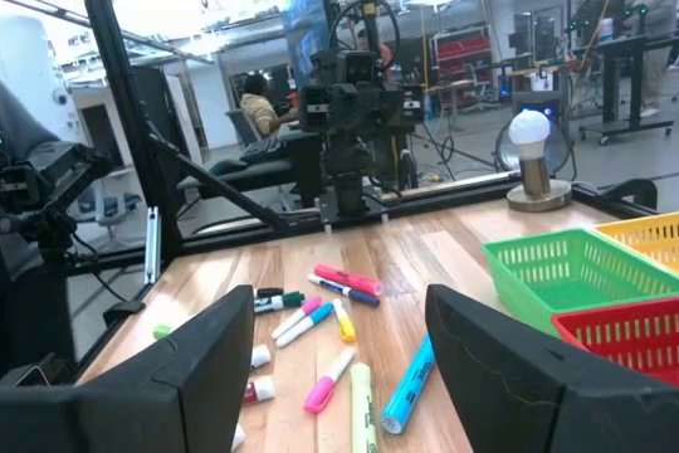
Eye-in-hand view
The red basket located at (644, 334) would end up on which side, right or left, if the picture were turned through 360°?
Right.

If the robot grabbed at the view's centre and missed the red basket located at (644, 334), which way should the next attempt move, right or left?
Right.

